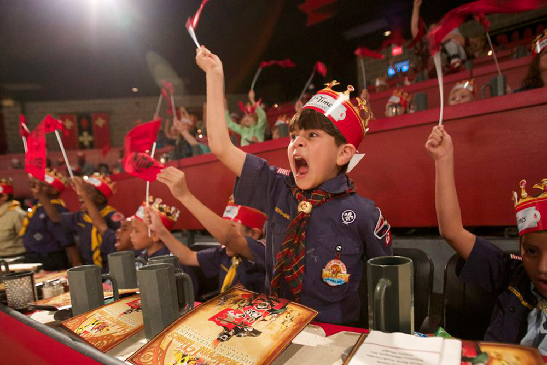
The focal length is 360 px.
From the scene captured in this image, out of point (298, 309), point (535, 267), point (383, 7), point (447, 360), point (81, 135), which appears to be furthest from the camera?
point (81, 135)

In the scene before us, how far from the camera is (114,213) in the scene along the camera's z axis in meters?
3.34

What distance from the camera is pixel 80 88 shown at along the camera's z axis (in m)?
9.37

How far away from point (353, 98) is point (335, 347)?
815 mm

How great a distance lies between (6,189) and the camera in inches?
148

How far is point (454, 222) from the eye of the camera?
121cm

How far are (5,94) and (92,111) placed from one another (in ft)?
7.25

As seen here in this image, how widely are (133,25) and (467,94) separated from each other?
4.97 metres

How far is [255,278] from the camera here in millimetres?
1811

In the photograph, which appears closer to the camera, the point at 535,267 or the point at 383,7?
the point at 535,267

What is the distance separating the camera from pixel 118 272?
1.34 metres

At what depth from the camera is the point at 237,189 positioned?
122 centimetres

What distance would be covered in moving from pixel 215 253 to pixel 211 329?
122 centimetres

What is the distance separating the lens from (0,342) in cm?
108

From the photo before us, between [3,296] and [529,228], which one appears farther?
[3,296]

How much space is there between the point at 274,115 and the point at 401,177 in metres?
5.71

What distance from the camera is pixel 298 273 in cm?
110

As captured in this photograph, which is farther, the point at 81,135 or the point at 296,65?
the point at 81,135

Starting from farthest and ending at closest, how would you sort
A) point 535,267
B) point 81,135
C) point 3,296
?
point 81,135
point 3,296
point 535,267

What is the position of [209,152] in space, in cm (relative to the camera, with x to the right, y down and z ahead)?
(-64, -30, 360)

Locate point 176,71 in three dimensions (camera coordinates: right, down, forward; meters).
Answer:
(-2.28, -2.60, 8.47)

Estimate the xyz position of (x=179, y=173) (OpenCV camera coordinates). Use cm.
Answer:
(-39, -4, 147)

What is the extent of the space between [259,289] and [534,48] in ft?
6.56
